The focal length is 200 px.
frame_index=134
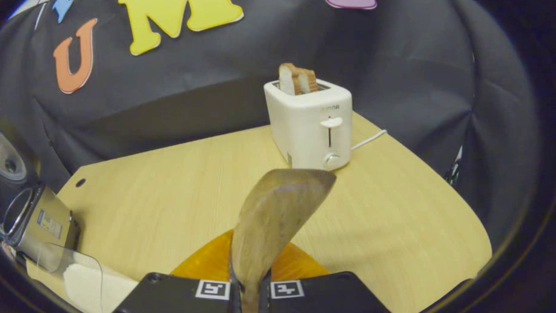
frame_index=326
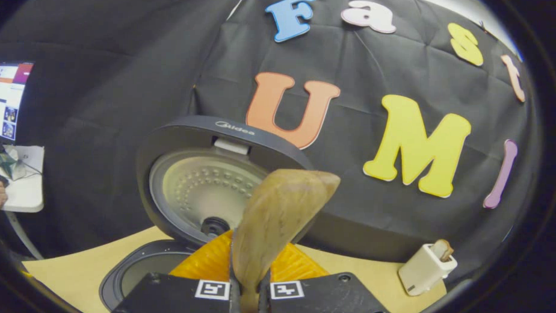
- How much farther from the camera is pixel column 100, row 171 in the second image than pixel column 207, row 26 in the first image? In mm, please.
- 242 millimetres.
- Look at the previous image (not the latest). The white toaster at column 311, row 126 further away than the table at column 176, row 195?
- No.
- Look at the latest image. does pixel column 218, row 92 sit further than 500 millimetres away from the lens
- Yes.
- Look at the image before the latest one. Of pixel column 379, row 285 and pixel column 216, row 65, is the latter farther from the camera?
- Yes.
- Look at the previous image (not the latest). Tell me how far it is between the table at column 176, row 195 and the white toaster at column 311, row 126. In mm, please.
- Around 314 millimetres.
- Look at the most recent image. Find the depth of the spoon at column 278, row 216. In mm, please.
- Around 76 millimetres.
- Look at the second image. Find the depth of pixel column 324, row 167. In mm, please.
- Around 668 millimetres.
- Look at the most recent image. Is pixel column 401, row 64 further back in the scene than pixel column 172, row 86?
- No.
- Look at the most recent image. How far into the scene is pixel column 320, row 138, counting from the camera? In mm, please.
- Around 687 millimetres.
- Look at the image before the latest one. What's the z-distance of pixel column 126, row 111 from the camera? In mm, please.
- Around 501 millimetres.
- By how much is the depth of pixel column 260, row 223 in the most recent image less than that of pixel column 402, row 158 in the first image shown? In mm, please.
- 306 millimetres.
